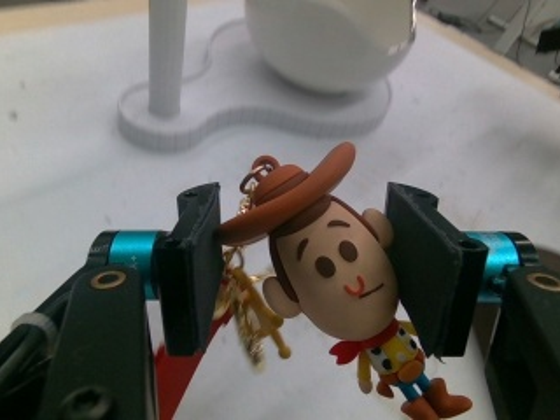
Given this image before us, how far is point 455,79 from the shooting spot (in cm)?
43.8

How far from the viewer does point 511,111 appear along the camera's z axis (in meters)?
0.42

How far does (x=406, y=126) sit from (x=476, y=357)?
0.672 feet

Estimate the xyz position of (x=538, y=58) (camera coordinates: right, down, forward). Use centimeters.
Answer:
(168.7, -99.2, 251.2)

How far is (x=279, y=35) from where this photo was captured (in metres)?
0.26

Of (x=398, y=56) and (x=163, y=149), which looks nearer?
(x=163, y=149)

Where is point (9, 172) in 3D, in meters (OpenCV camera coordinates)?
(-0.146, -0.020, 0.200)

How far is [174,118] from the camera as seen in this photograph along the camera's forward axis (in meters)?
0.24

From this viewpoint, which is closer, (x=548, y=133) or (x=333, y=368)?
(x=333, y=368)

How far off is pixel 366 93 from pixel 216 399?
272 mm

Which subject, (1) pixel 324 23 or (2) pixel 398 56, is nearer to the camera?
(1) pixel 324 23

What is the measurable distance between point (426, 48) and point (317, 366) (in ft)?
1.45

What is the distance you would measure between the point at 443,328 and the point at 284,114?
225 mm

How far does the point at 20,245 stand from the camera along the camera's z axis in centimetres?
17.5

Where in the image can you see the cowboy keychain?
[336, 270]

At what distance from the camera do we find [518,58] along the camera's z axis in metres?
2.42

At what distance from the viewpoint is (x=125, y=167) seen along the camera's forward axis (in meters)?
0.22

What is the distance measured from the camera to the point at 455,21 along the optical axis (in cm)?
264.7
